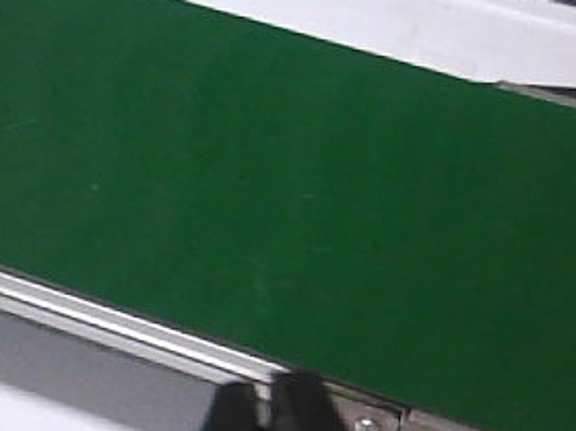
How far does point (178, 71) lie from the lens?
1.257ft

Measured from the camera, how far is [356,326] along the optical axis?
31.6 centimetres

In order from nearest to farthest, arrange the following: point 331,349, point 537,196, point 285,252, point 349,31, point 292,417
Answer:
point 292,417 → point 331,349 → point 285,252 → point 537,196 → point 349,31

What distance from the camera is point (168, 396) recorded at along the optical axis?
0.374 meters

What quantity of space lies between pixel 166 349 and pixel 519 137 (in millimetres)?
155

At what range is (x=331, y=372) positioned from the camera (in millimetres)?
304

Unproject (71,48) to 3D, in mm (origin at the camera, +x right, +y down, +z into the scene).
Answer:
(-83, -64, 386)

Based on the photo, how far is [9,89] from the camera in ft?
1.207

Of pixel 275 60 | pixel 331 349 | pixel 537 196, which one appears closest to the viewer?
pixel 331 349

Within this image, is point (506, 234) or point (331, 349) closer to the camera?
point (331, 349)

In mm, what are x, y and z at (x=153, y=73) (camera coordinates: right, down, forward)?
(-51, -54, 381)

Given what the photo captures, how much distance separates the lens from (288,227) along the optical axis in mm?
339

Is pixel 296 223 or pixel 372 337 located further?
pixel 296 223

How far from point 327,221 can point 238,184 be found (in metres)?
0.034

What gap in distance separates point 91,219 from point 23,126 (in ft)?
0.163

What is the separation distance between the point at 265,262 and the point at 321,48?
0.359 ft

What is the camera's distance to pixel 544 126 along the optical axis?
38.1 centimetres

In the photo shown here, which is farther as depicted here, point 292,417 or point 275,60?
point 275,60

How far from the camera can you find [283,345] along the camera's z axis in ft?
1.013

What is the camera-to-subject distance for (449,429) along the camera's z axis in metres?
0.296

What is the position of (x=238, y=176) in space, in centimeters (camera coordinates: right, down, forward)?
(-1.7, -1.4, 35.1)

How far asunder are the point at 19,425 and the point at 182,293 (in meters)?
0.091

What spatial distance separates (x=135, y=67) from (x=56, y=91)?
3.2cm
